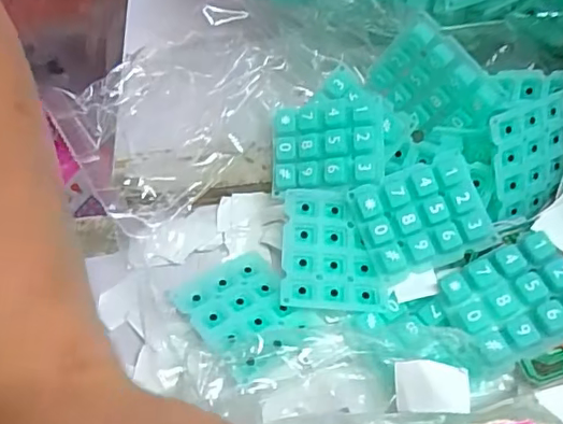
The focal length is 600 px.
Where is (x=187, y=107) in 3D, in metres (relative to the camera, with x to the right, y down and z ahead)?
(-0.054, -0.060, 0.350)

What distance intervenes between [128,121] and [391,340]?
7.09 inches

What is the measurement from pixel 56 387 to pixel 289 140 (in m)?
0.174

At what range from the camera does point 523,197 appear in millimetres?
295

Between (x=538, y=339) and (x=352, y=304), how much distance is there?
0.081m

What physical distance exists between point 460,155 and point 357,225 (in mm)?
62

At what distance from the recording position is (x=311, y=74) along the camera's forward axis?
33.5 cm

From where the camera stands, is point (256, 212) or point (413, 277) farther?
point (256, 212)

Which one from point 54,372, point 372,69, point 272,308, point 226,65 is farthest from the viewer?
point 226,65

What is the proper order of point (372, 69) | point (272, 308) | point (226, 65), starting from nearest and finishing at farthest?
1. point (272, 308)
2. point (372, 69)
3. point (226, 65)

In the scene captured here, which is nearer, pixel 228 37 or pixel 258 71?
pixel 258 71

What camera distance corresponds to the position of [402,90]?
308 millimetres

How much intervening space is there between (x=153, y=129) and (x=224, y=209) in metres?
0.062

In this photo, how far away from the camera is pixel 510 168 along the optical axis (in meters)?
0.288

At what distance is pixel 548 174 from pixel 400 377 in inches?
5.22

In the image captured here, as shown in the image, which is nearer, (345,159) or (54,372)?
(54,372)

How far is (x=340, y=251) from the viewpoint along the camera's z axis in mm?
291

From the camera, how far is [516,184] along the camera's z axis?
0.292 m

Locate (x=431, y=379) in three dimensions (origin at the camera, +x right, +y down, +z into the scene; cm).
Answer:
(6.0, 6.7, 24.2)

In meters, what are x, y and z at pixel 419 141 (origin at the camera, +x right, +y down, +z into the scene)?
(0.069, -0.035, 0.303)

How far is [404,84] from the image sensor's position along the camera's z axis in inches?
12.07

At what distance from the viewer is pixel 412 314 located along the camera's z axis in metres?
0.278

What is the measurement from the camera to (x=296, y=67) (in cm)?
33.5
